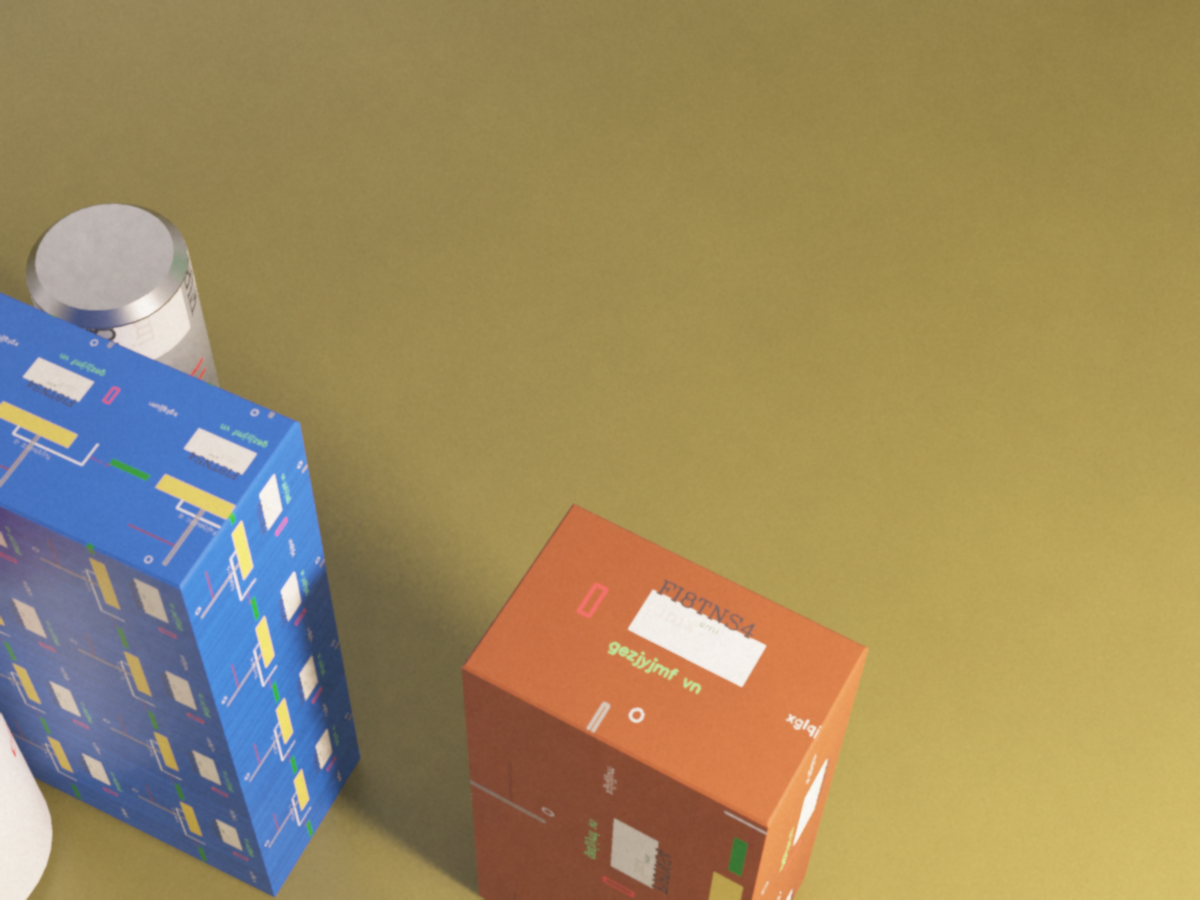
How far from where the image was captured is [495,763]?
58.4cm

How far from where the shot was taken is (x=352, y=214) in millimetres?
849

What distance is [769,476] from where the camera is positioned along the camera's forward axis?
0.78 metres

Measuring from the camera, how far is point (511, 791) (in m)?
0.59

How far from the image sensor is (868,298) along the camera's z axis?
0.83 m

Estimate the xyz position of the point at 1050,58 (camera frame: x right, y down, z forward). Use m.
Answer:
(0.203, -0.177, 0.909)

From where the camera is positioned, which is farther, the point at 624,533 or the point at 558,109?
the point at 558,109

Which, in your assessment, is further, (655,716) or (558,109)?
(558,109)

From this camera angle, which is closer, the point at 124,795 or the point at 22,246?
the point at 124,795

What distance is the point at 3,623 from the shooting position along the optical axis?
0.59m

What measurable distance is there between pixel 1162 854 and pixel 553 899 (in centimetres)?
21.6

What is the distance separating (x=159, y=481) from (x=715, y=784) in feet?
0.54

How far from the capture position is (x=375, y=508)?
0.77m

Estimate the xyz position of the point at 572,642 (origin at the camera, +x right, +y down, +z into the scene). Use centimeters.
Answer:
(-0.7, 5.2, 54.9)

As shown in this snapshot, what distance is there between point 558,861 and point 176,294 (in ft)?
0.73

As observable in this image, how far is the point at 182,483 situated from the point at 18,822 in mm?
183

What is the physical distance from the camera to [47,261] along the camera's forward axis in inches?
26.03
